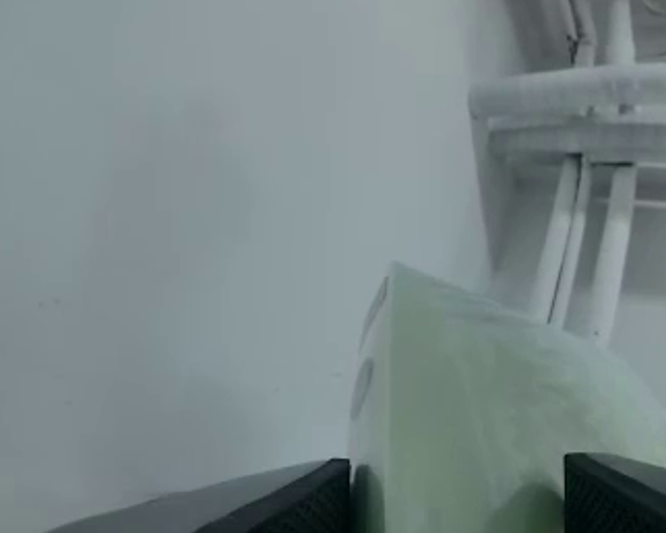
From the viewpoint of this photo, the spot at pixel (207, 319) is 55.1 cm away.
From the viewpoint of this photo, the spot at pixel (571, 85) is 66.2 cm away.
With the spot at pixel (522, 91) set to zero depth, the spot at pixel (478, 284) sits at 30.7 cm.
From the lens, the spot at pixel (263, 441) is about 61.2 cm away.
Along the camera's viewing axis, the spot at pixel (505, 294) is 107.5 cm out.
